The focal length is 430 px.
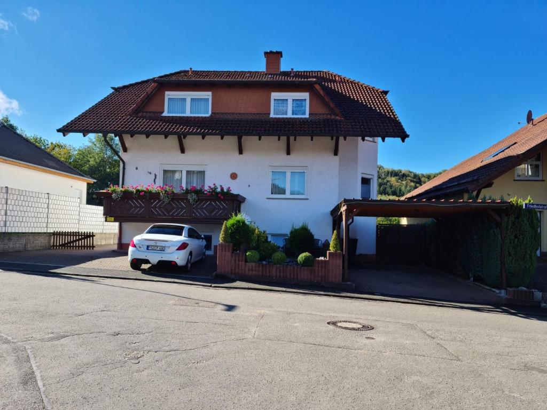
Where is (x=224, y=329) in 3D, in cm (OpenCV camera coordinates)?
(-76, 190, 664)

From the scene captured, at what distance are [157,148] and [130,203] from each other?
3.31m

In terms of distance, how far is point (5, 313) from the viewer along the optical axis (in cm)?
683

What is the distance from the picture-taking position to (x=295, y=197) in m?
18.1

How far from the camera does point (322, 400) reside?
13.4ft

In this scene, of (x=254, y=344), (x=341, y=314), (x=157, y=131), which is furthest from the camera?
(x=157, y=131)

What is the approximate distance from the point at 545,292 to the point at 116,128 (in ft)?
52.6

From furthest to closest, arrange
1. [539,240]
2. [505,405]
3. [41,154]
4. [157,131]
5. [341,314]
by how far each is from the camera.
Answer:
[41,154]
[157,131]
[539,240]
[341,314]
[505,405]

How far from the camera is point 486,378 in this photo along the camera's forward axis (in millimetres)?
5035

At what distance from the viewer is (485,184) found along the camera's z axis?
17750 millimetres

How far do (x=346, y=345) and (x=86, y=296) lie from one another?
5.43m

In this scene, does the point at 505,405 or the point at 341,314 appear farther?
the point at 341,314

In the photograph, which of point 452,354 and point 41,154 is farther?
point 41,154

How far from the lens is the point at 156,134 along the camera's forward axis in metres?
17.7

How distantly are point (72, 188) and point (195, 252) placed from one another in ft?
65.9

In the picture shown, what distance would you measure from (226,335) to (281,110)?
14.1 metres

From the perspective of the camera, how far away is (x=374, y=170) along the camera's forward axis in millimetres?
19594

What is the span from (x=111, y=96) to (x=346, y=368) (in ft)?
64.4

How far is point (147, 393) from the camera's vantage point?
4.05m

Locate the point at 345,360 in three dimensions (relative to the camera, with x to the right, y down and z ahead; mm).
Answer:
(897, 1930, 5383)

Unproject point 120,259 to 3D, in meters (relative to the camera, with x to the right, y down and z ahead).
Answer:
(-5.51, 1.95, 15.64)

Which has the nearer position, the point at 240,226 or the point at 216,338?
the point at 216,338

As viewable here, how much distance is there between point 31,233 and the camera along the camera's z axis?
18.0 m
